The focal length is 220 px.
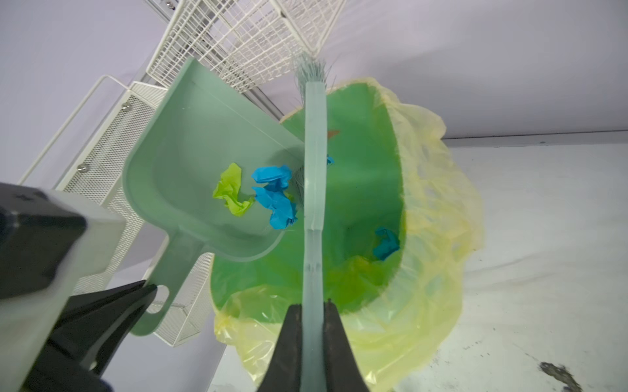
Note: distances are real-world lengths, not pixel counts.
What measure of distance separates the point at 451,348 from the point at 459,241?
0.240 meters

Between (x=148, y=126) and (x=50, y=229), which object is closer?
(x=50, y=229)

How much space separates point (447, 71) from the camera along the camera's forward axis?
1.048ft

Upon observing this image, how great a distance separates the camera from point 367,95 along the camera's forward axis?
215mm

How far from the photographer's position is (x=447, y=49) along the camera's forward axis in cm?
29.5

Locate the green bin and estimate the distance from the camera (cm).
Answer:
(367, 176), 34.2 cm

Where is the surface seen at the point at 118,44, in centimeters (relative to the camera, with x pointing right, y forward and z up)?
(-33.0, 37.9, 23.5)

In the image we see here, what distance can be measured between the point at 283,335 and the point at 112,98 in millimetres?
485

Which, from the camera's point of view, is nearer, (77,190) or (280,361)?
(280,361)

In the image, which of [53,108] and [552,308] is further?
[53,108]

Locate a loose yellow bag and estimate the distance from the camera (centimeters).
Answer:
(438,203), 14.3 centimeters

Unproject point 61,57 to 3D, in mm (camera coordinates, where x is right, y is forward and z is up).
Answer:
(-379, 336, 190)

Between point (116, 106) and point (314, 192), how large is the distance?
44.7 centimetres

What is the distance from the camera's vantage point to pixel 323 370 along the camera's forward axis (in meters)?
0.069

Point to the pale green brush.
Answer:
[316,170]

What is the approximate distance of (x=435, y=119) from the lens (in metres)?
0.184

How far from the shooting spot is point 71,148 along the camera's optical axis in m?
0.350

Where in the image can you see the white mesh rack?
[112, 153]

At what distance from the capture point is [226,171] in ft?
0.697

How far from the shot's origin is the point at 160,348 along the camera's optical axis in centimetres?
48.8

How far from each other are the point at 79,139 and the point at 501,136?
27.31 inches
